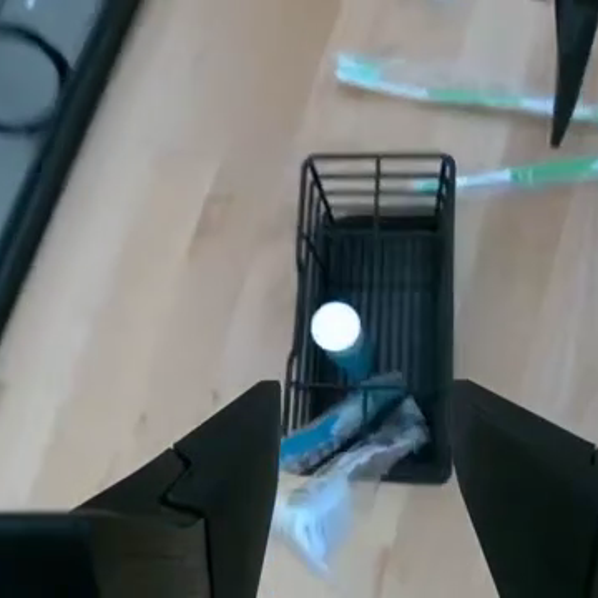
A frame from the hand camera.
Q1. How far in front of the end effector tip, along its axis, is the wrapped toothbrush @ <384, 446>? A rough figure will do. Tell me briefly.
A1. Looks like 0.16 m.

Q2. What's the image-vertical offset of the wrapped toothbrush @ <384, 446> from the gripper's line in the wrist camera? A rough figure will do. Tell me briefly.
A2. Roughly 0.12 m down.

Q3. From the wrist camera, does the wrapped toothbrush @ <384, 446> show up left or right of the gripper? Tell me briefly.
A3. From what I can see, right.

